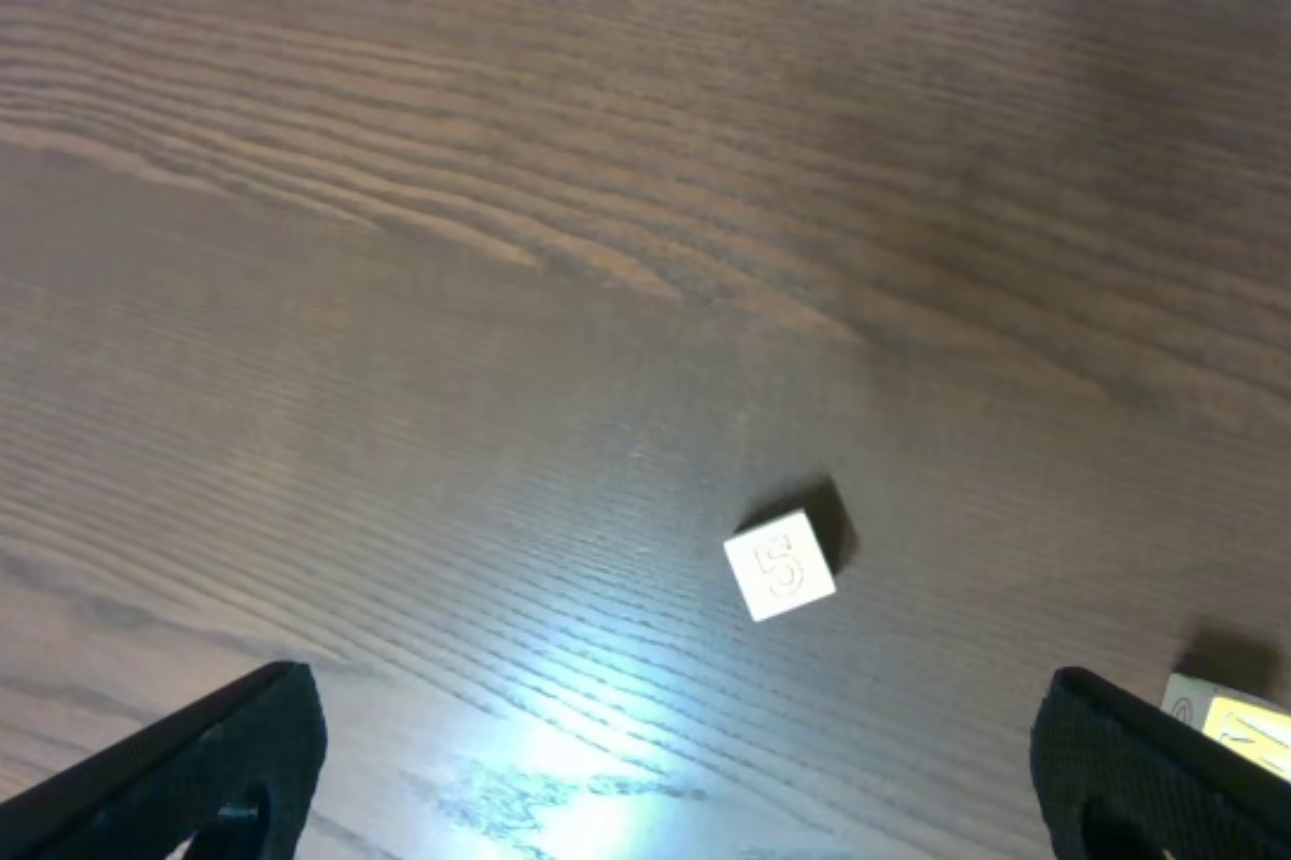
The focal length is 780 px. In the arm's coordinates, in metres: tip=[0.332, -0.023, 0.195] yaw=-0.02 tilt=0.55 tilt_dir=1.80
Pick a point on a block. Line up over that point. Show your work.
Block: pixel (778, 562)
Going straight down, the gripper lands at: (745, 569)
Error right in the image ≈ 0.011 m
Error up in the image ≈ 0.002 m
Image right, in the arm's axes = (cos(yaw), sin(yaw)) = (cos(-0.02), sin(-0.02)) = (1.000, -0.020)
Image up, in the arm's axes = (-sin(yaw), cos(yaw)) = (0.020, 1.000)
Move = error right × image right + error up × image up = 0.011 × (1.000, -0.020) + 0.002 × (0.020, 1.000) = (0.011, 0.002) m
Target = tip + move = (0.332, -0.023) + (0.011, 0.002) = (0.343, -0.021) m
Distance to move = √(0.011² + 0.002²) = 0.011 m
Lined up to begin with (within 0.02 m)? 0.011 < 0.02, so yes
